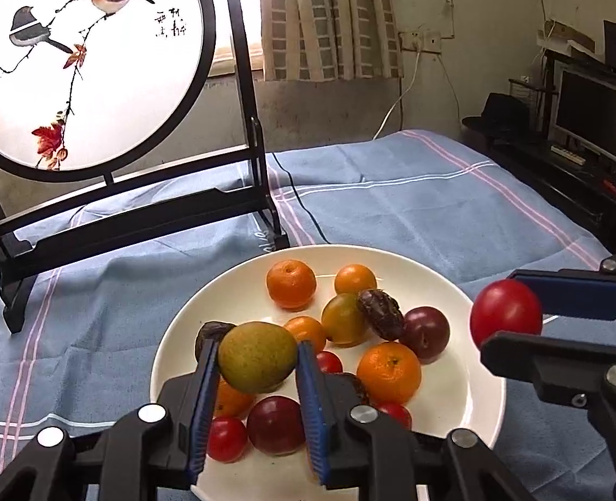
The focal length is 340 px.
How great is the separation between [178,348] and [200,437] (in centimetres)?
18.0

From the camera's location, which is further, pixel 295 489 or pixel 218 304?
pixel 218 304

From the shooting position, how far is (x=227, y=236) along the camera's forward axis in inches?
16.14

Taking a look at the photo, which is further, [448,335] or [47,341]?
[47,341]

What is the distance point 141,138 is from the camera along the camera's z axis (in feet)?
1.02

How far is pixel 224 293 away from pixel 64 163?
227mm

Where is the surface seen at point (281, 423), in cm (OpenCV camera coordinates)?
(-1.3, 9.9, 17.5)

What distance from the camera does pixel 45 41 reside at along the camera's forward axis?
0.21 metres

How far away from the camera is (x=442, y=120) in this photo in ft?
3.87

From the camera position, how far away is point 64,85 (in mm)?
241

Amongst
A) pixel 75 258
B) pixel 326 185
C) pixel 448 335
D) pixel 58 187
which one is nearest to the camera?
pixel 448 335

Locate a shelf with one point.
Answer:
[549, 88]

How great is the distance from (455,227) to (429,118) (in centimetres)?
93.1

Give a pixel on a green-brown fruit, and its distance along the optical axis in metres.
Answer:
(259, 357), 0.103 metres

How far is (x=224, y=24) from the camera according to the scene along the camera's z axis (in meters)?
0.29

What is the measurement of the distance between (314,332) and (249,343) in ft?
0.45

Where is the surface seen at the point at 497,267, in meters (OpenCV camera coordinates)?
(0.221, 0.016, 0.344)

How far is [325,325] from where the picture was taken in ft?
0.82

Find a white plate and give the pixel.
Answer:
(474, 417)

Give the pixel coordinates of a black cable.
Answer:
(305, 215)

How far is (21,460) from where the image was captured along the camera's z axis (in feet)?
0.14
